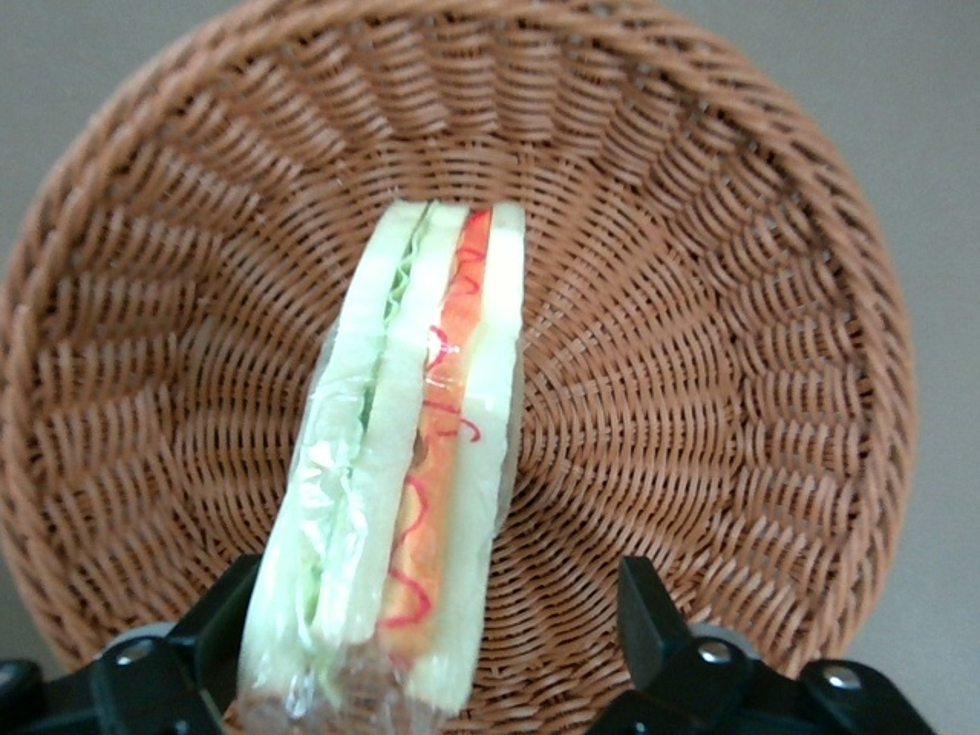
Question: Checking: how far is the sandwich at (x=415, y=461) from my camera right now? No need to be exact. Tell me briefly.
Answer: Around 14 cm.

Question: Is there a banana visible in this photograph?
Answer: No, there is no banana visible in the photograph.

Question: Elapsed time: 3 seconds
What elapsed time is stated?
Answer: 3 seconds

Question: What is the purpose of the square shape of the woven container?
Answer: The woven container is round rather than square.

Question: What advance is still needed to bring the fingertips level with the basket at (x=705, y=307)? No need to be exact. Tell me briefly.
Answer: Approximately 8 cm.

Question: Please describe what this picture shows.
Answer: The picture shows a sandwich in clear plastic wrapping over a round brown wicker basket on a grey surface, with two black gripper fingers at the lower edge.

